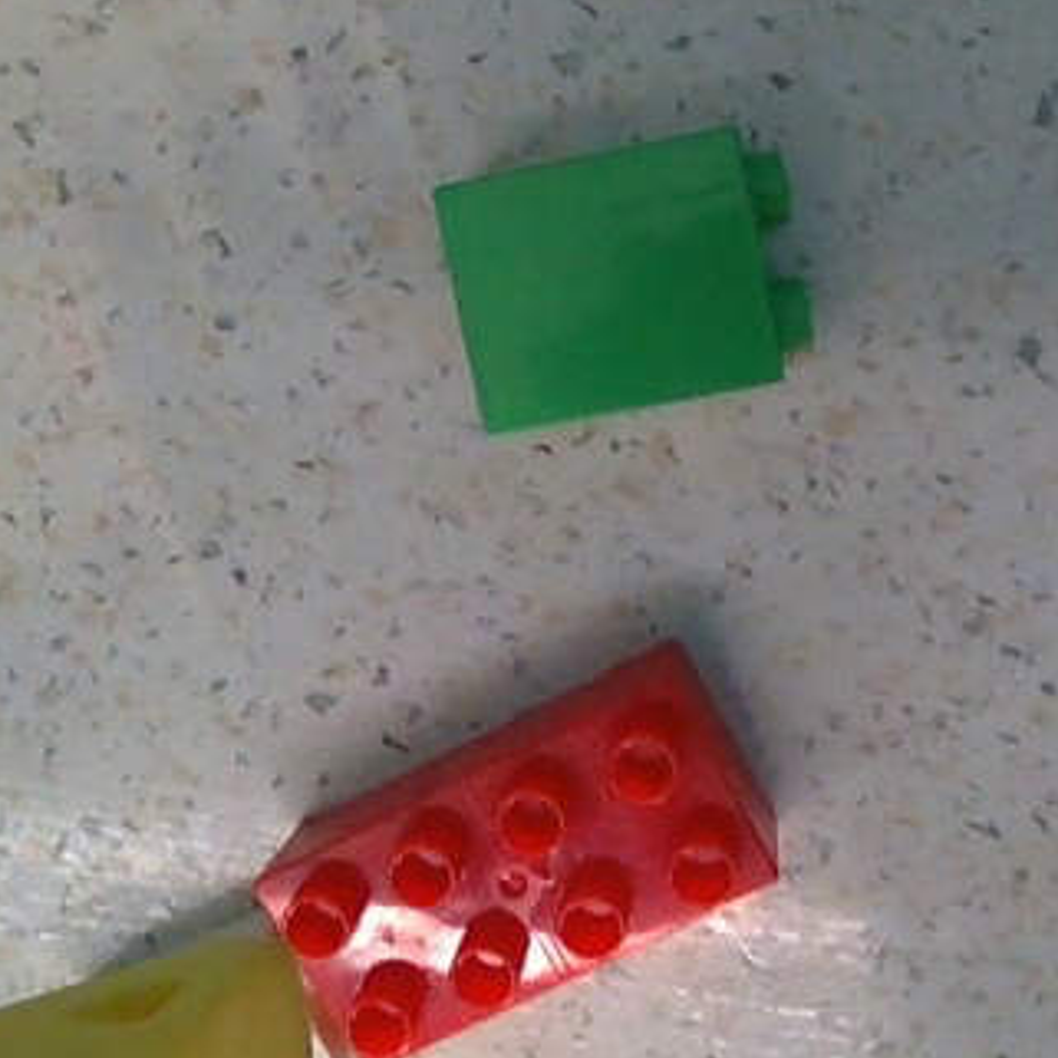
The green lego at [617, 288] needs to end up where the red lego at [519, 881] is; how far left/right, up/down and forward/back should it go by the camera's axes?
left: 0.01m / down: 0.08m / forward: 0.01m
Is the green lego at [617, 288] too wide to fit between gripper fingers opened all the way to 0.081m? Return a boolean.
false
